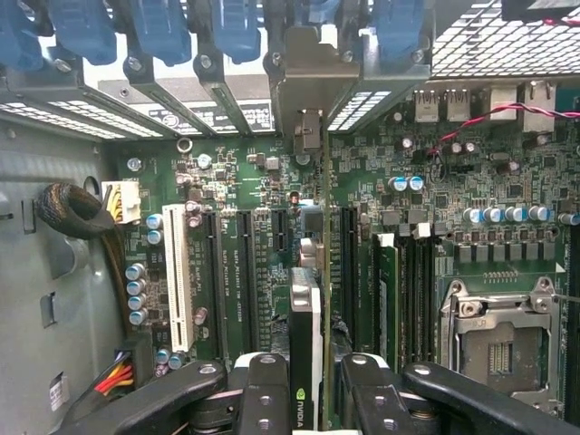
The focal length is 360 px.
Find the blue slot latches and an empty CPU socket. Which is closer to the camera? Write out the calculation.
Blue slot latches: pixel (236, 27), depth ~ 9.0 cm
Empty CPU socket: pixel (498, 340), depth ~ 22.2 cm
Depths: 9.0 < 22.2
Closer: blue slot latches
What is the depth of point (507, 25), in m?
0.116
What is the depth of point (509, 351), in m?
0.223
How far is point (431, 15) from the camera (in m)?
0.099
